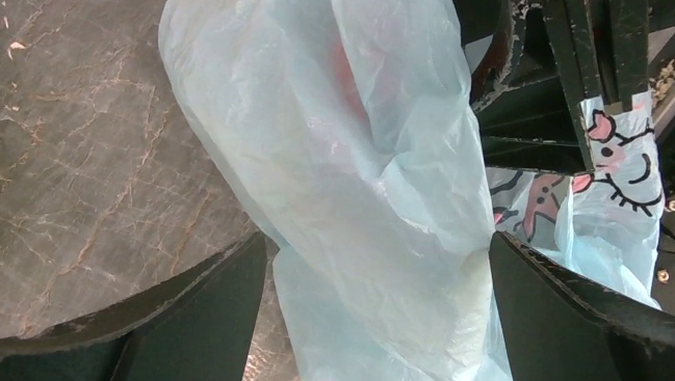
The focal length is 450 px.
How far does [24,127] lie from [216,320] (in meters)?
0.274

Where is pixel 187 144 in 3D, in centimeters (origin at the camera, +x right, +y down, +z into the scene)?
(-9.9, -3.1, 31.3)

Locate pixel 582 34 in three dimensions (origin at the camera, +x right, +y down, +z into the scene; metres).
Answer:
(0.064, -0.041, 0.111)

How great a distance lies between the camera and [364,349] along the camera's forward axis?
253 mm

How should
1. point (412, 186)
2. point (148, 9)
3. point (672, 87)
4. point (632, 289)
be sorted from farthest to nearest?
1. point (672, 87)
2. point (148, 9)
3. point (632, 289)
4. point (412, 186)

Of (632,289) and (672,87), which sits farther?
(672,87)

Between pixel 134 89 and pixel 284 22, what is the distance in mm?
187

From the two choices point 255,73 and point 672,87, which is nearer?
point 255,73

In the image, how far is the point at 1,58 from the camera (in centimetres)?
31.3

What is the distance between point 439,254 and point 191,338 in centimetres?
8.5

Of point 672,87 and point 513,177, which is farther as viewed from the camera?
point 672,87

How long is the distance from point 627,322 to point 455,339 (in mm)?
93

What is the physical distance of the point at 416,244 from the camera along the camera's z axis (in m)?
0.151

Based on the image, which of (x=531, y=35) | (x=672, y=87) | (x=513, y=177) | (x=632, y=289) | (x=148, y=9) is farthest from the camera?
(x=672, y=87)

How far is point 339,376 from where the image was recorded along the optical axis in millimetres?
263

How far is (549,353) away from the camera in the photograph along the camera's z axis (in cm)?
9.3

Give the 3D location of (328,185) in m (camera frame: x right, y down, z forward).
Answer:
(-0.003, -0.002, 0.158)

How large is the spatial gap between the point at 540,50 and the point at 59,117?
30.1 centimetres

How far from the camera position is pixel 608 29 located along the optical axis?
13.3 centimetres

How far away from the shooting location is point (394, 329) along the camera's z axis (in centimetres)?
16.8

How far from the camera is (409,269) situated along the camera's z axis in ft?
0.511

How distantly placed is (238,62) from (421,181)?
0.278 feet

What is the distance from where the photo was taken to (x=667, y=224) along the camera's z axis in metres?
0.317
